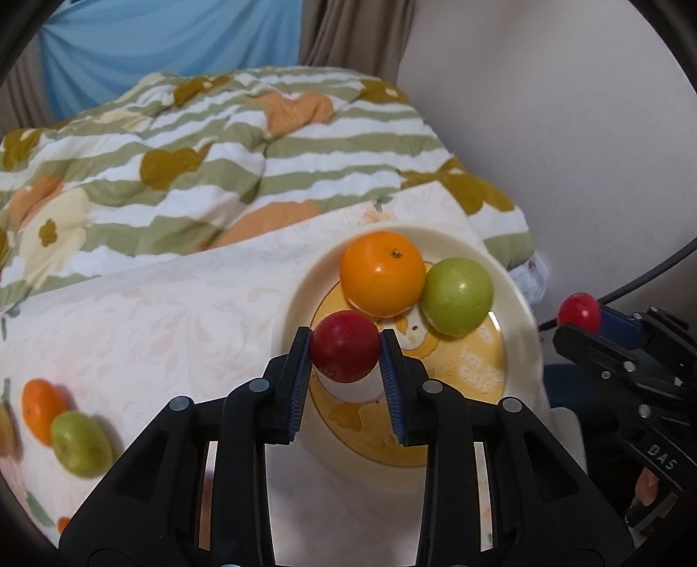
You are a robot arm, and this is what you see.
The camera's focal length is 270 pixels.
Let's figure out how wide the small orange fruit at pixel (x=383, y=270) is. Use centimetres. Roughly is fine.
about 6 centimetres
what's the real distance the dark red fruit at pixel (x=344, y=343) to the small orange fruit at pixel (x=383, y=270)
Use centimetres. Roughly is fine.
about 7 centimetres
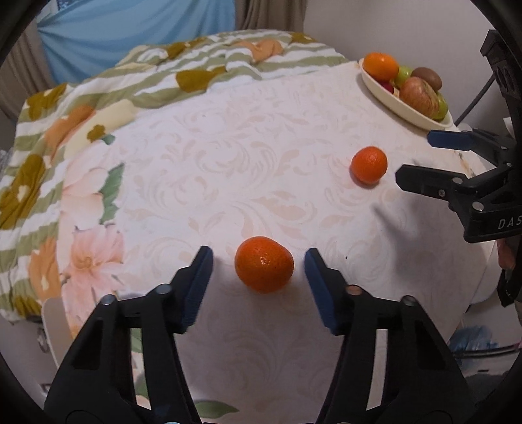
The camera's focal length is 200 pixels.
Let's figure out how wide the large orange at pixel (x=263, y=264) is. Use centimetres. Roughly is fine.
about 4 centimetres
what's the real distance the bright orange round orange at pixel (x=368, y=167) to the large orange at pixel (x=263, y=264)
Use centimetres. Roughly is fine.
about 12 centimetres
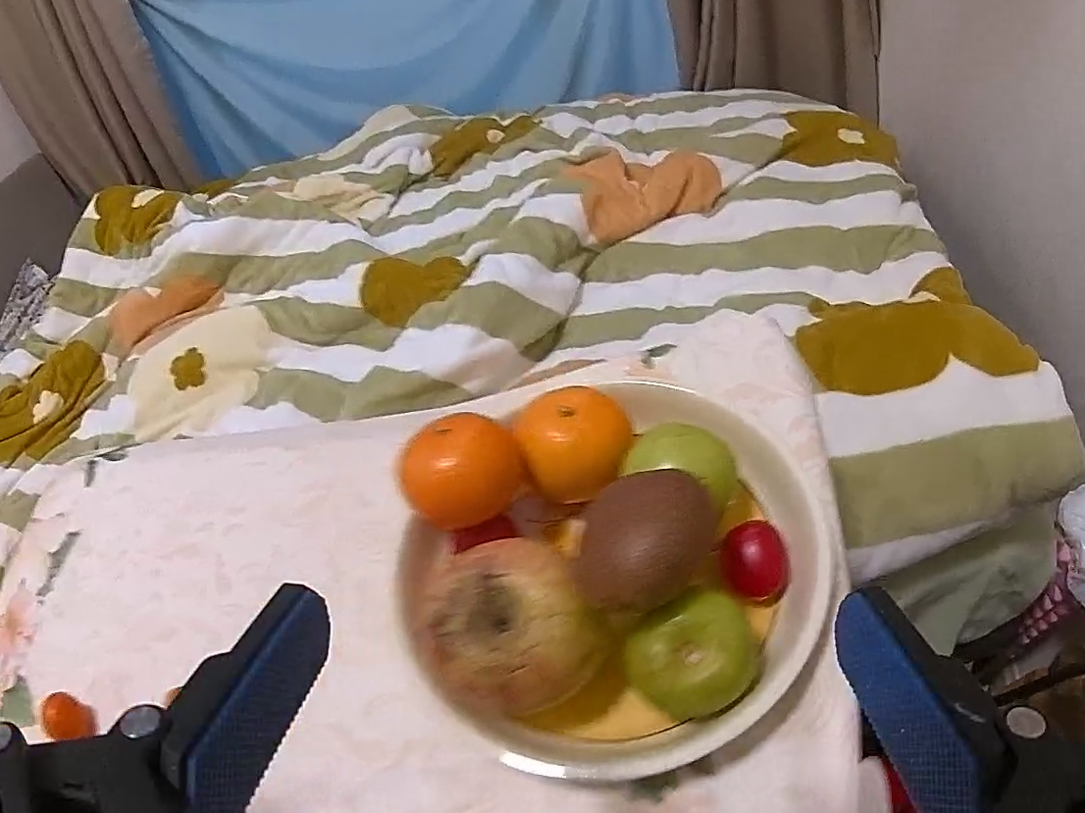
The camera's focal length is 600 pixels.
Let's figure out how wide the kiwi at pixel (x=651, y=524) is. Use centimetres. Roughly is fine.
about 5 centimetres
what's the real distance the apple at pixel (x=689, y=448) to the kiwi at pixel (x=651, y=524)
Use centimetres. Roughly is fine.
about 6 centimetres
